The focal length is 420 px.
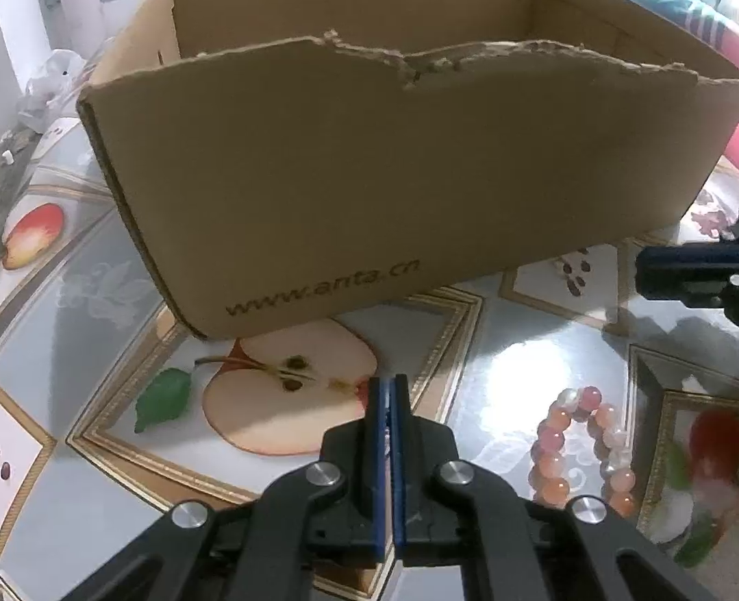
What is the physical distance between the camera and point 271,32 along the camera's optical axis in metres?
0.25

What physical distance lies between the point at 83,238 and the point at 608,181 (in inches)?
10.71

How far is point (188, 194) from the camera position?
104mm

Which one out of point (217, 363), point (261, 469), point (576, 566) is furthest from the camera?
point (217, 363)

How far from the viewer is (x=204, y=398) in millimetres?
150

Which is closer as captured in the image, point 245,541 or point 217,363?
point 245,541

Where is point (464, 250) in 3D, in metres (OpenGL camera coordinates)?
(0.038, 0.020, -0.167)

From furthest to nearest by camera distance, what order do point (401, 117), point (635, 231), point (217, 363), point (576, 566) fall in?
point (635, 231) → point (217, 363) → point (401, 117) → point (576, 566)

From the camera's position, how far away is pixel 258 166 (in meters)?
0.10

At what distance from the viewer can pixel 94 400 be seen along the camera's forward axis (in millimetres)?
145

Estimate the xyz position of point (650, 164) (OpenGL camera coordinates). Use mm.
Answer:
(132, 64, -158)

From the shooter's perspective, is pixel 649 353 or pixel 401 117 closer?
pixel 401 117

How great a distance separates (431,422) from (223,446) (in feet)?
0.27

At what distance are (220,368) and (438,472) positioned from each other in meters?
0.11

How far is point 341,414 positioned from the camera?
0.15 meters

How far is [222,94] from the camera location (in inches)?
3.31

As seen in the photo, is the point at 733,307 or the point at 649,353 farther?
the point at 649,353

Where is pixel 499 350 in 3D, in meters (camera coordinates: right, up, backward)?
(0.053, -0.021, -0.166)

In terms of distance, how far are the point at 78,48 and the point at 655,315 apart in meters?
2.20

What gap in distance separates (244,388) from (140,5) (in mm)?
166

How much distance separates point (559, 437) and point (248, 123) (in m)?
0.14

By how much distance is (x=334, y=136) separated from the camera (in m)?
0.10

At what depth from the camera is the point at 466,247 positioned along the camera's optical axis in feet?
0.54
